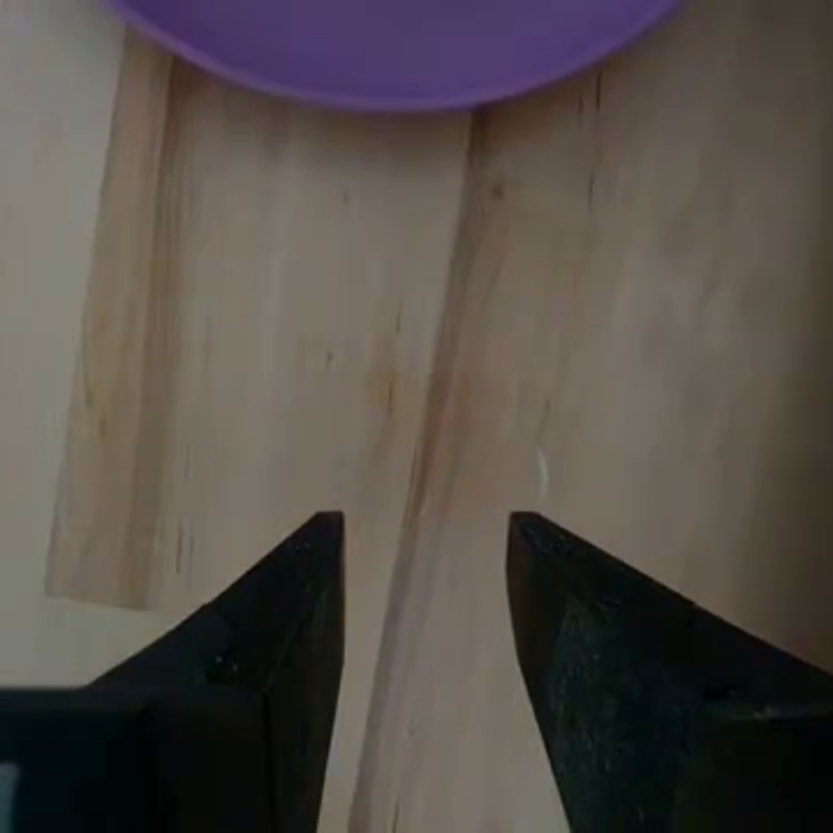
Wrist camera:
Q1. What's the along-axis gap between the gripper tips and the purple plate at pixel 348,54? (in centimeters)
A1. 10.6 cm in the pointing direction.

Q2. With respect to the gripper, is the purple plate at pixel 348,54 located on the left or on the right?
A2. left

